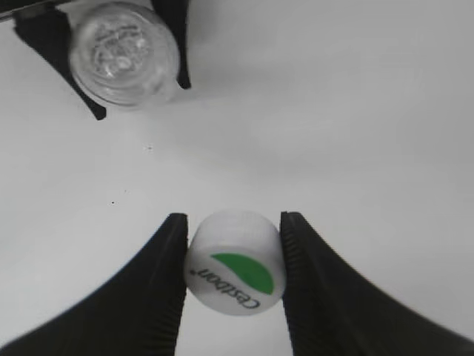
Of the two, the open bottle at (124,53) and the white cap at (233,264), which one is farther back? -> The open bottle
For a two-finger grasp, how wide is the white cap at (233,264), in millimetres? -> 27 millimetres
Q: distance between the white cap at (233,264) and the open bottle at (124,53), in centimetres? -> 14.4 centimetres
